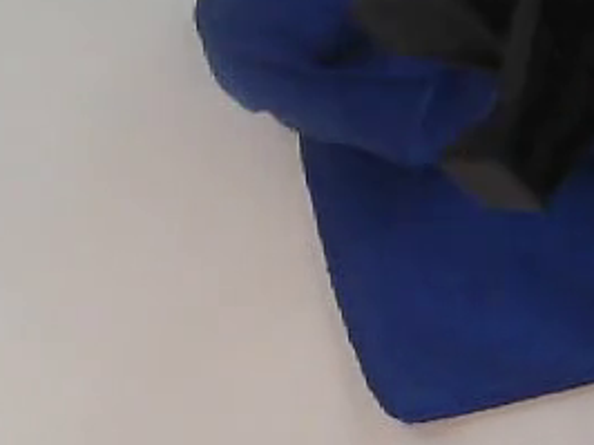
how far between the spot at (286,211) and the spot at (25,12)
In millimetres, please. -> 125 millimeters
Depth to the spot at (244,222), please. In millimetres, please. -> 408 millimeters
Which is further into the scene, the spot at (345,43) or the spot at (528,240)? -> the spot at (528,240)
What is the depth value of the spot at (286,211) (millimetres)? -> 409 millimeters
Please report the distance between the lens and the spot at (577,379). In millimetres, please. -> 380 millimeters
